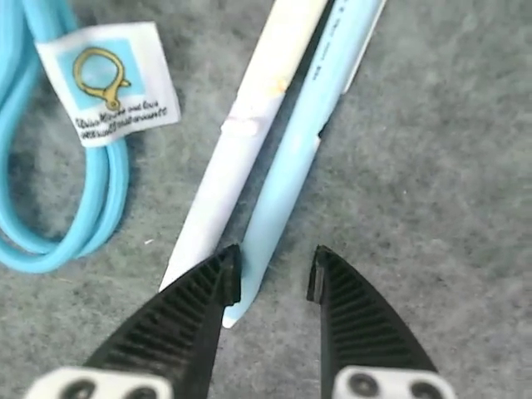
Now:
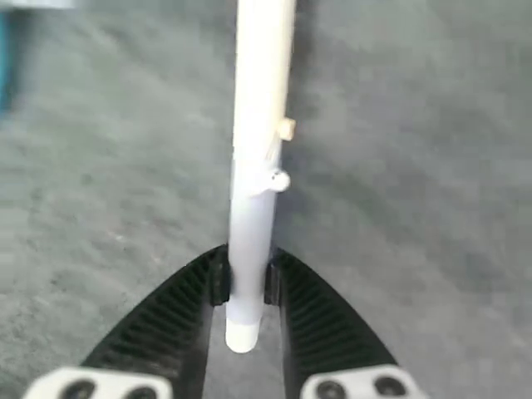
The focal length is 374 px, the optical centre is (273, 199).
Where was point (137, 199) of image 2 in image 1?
[168, 201]
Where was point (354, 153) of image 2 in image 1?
[377, 150]
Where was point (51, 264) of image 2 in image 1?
[75, 274]
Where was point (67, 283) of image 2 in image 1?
[89, 294]
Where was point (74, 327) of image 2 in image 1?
[92, 344]
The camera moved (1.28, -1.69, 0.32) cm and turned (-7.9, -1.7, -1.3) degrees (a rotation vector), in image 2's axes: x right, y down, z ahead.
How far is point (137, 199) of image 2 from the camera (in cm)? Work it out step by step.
In image 1: (168, 201)
Lens distortion: small
Without the rotation = (168, 201) rotated by (7.9, 1.7, 1.3) degrees = (180, 147)
Disparity in y = 147 - 199 = -52 px
Pixels from centre = 147 - 199 = -52 px
Depth = (focal length * move down - pixels from centre * move ahead) / disparity = (374 * (-1.69) - (-52) * 0.32) / (-52) = (-632.06 - (-16.64)) / (-52) = -615.42 / (-52) = 11.8 cm
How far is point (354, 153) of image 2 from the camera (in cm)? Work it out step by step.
In image 1: (377, 150)
Lens distortion: small
Without the rotation = (377, 150) rotated by (7.9, 1.7, 1.3) degrees = (394, 98)
Disparity in y = 98 - 153 = -55 px
Pixels from centre = 98 - 199 = -101 px
Depth = (focal length * move down - pixels from centre * move ahead) / disparity = (374 * (-1.69) - (-101) * 0.32) / (-55) = (-632.06 - (-32.32)) / (-55) = -599.74 / (-55) = 10.9 cm
